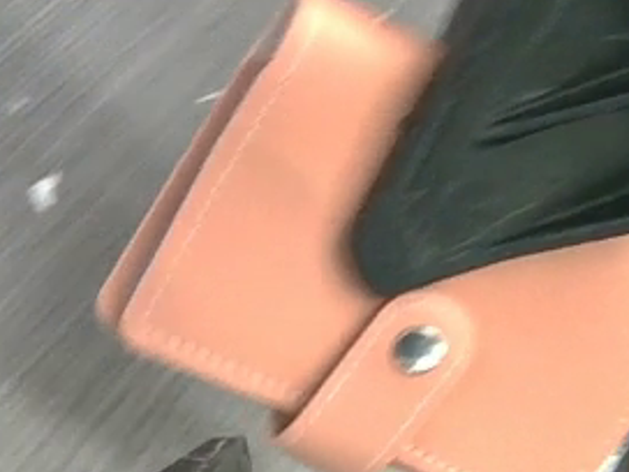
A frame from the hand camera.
> So how far away from us is the spot at pixel (417, 158) in this picture? Use a full sentence.
The spot at pixel (417, 158) lies at roughly 7.0 inches from the camera.
> Taking the spot at pixel (160, 304) as the reference, how far behind it is the spot at pixel (130, 436) in depth? Use a full sentence.
With the spot at pixel (160, 304) set to zero depth, the spot at pixel (130, 436) sits at 3.8 inches.
> please estimate depth for the spot at pixel (454, 167)
Tell me briefly.
The depth of the spot at pixel (454, 167) is 7.0 inches.
> What's the spatial distance between the spot at pixel (232, 93) and the spot at pixel (454, 167)? Use a full sentence.
The straight-line distance between the spot at pixel (232, 93) and the spot at pixel (454, 167) is 1.7 inches.
> From this vantage point, how far off is the spot at pixel (232, 93)? Use a full sentence.
The spot at pixel (232, 93) lies at roughly 7.5 inches from the camera.
